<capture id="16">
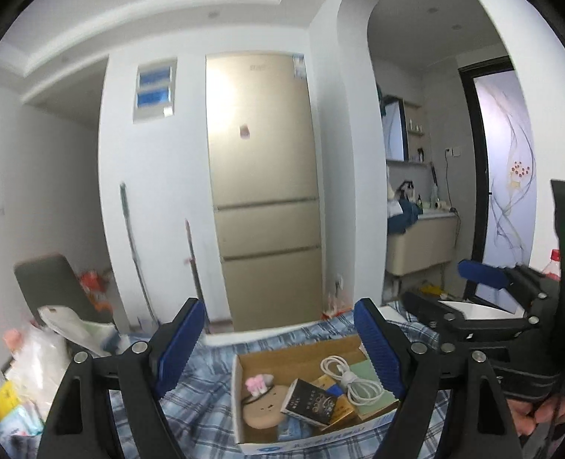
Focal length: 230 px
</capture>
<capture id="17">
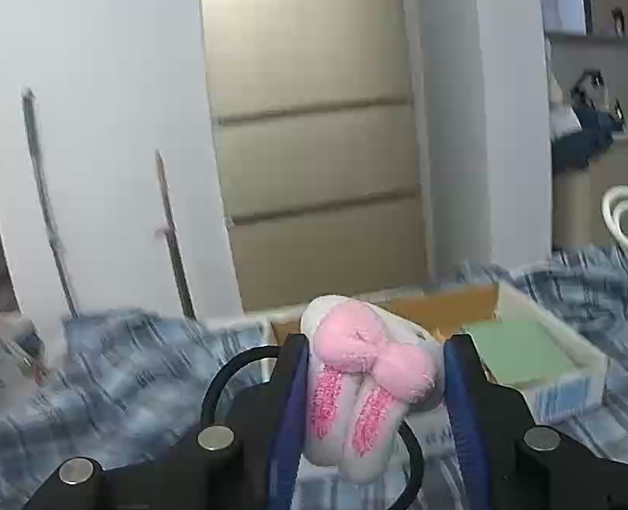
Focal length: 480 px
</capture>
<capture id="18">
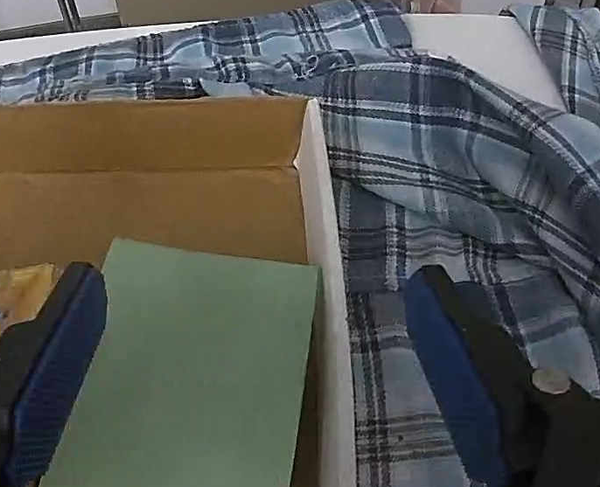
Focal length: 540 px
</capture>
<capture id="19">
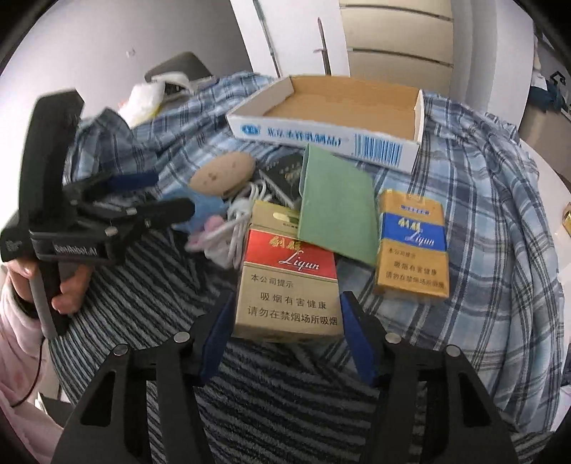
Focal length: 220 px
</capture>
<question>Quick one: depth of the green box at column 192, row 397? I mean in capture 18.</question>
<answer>Approximately 0.15 meters.</answer>
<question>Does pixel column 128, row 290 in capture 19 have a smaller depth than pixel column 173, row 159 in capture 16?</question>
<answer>Yes.</answer>
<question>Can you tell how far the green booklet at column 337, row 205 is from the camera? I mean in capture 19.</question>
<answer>Approximately 0.15 meters.</answer>
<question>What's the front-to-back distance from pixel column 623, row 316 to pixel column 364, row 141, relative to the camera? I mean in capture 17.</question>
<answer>Approximately 0.79 meters.</answer>
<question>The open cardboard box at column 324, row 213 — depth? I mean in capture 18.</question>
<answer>Approximately 0.18 meters.</answer>
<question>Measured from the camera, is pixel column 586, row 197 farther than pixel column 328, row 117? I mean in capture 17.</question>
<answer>Yes.</answer>
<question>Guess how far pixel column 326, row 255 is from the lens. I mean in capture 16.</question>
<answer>Approximately 1.77 meters.</answer>
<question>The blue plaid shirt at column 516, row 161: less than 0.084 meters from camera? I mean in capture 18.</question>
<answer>No.</answer>
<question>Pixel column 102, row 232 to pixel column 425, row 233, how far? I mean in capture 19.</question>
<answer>Approximately 0.21 meters.</answer>
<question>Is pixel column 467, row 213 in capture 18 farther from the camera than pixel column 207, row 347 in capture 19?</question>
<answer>Yes.</answer>
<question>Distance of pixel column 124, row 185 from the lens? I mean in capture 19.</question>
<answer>Approximately 0.17 meters.</answer>
